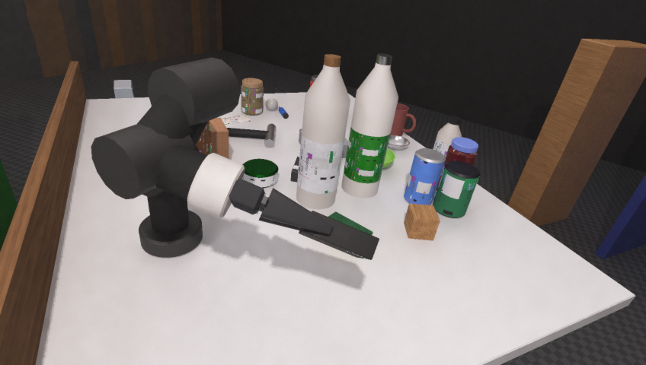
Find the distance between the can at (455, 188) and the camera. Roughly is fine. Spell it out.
Seventy-nine centimetres
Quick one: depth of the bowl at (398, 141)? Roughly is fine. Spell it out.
One hundred fourteen centimetres
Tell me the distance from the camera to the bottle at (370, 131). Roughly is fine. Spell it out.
Seventy-seven centimetres
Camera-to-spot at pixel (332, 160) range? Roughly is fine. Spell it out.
Seventy-five centimetres
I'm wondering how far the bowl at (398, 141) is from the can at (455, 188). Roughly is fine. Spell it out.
Thirty-eight centimetres
